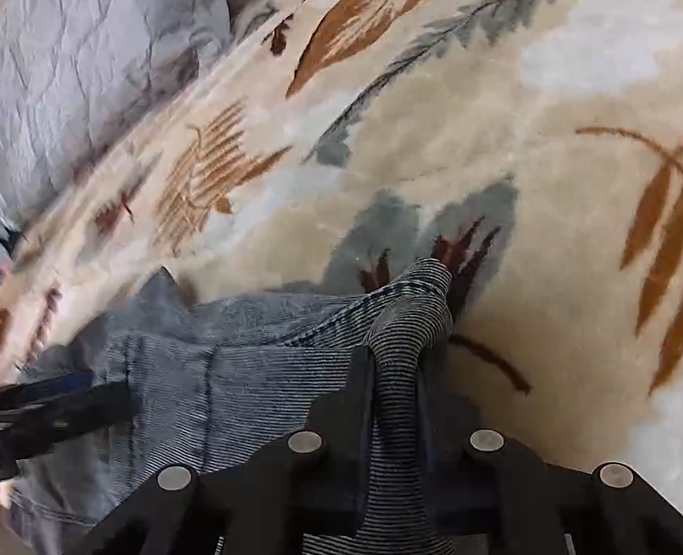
blanket (x, y):
(623, 84)
the jeans seen at (409, 319) depth estimate:
12.7 cm.
the grey quilted pillow seen at (89, 14) distance from viewpoint:
39.3 cm.
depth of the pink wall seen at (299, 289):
Not in the image.
